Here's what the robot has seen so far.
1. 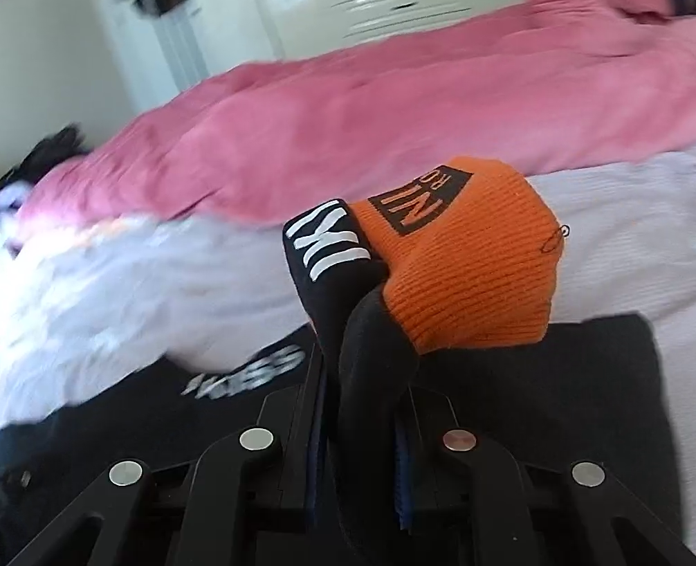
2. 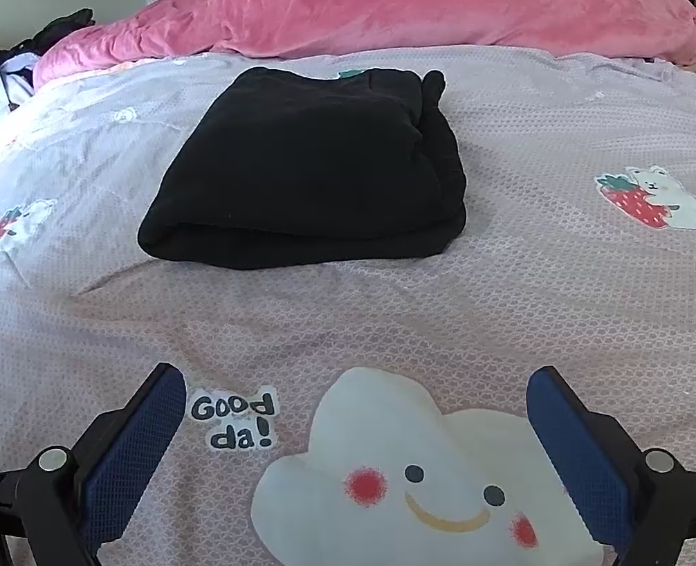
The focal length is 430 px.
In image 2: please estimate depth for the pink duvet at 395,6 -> Close to 474 mm.
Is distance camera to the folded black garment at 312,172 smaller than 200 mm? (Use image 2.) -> no
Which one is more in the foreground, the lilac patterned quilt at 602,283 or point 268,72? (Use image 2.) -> I'd say the lilac patterned quilt at 602,283.
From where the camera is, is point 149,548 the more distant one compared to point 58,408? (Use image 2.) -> no
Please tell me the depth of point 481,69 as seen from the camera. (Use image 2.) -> Roughly 451 mm from the viewpoint.
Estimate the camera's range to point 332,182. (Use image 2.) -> Looks like 238 mm.
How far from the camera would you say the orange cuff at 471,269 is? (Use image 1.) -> Close to 83 mm.
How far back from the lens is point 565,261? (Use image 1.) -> The depth is 304 mm.
